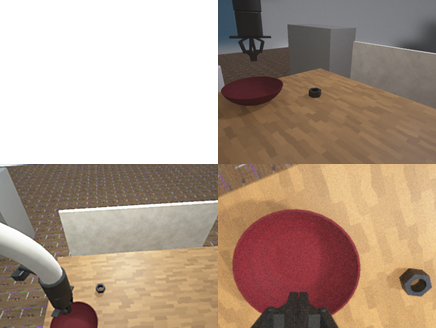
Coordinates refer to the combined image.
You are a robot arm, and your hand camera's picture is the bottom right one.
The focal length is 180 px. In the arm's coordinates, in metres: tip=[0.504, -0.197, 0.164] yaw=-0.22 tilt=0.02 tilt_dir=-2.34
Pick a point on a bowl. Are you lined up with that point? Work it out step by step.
Bowl: at (296, 261)
Going straight down, the gripper lands at: (304, 253)
Gap right in the picture ≈ -0.013 m
Gap up in the picture ≈ -0.014 m
Picture right, in the arm's axes = (cos(yaw), sin(yaw)) = (cos(-0.22), sin(-0.22)) = (0.976, -0.218)
Picture up, in the arm's axes = (-sin(yaw), cos(yaw)) = (0.218, 0.976)
Move = gap right × picture right + gap up × picture up = -0.013 × (0.976, -0.218) + (-0.014) × (0.218, 0.976) = (-0.016, -0.011) m
Target = tip + move = (0.504, -0.197) + (-0.016, -0.011) = (0.488, -0.208) m
Length of the move = √((-0.016)² + (-0.011)²) = 0.019 m
Lined up (within 0.02 m)? 0.019 < 0.02, so yes
